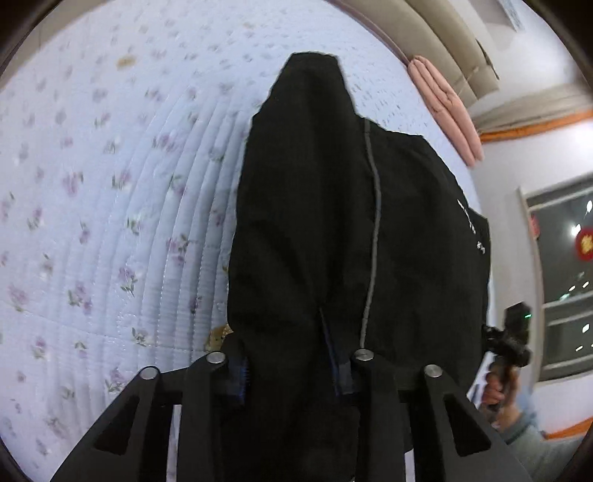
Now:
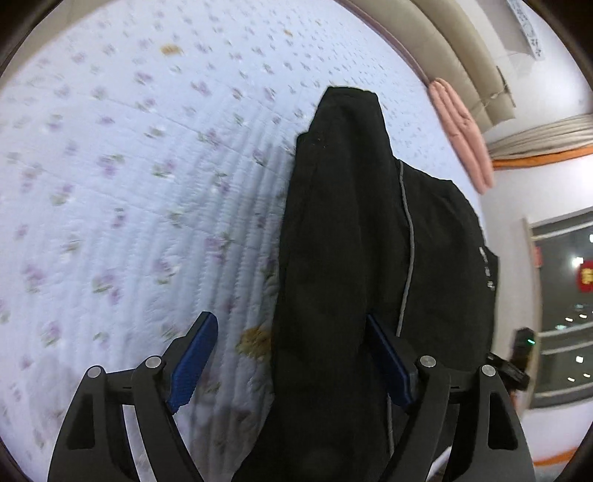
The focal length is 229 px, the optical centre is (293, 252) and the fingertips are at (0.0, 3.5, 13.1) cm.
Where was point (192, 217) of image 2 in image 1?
[151, 223]
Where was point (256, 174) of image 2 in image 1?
[213, 172]
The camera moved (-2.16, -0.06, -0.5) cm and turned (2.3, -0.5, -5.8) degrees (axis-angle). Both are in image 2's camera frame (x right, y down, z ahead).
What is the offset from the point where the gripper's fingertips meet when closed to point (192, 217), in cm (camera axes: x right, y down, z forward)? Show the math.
Match in image 1: (151, 223)
Lens distortion: too large to triangulate
Depth by eye ≈ 11.5 cm
Right of the camera ≈ -5.5 cm
Down from the camera ≈ -1.9 cm
From the fingertips = (right, down, depth) - fingertips = (-5.5, -1.9, 11.5) - (0.0, 3.5, 13.1) = (-5.5, -5.4, -1.6) cm
Would closing now pinch that exact spot? no
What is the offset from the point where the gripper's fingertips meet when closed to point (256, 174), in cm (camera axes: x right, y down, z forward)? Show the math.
Match in image 1: (213, 172)
Lens distortion: too large to triangulate
Depth by eye ≈ 14.5 cm
Right of the camera ≈ -2.5 cm
Down from the camera ≈ -5.2 cm
From the fingertips = (right, down, depth) - fingertips = (-2.5, -5.2, 14.5) - (0.0, 3.5, 13.1) = (-2.5, -8.7, 1.4) cm
Would closing now pinch that exact spot? no
